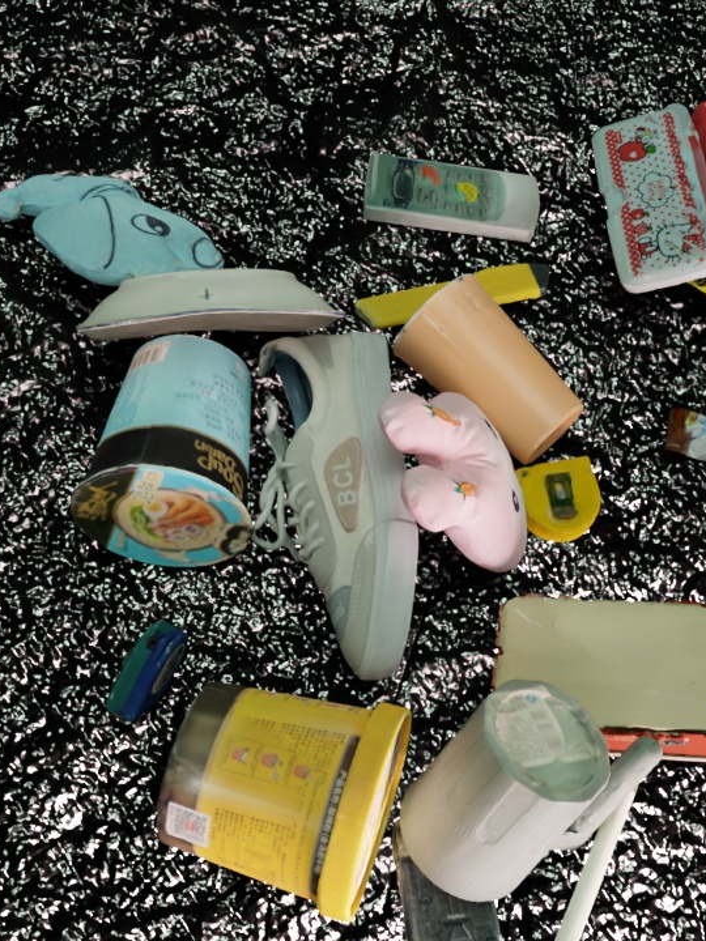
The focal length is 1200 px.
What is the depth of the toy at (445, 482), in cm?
75.2
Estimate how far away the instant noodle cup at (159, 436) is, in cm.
76.0
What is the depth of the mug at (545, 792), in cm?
67.6
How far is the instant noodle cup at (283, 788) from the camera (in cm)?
66.9
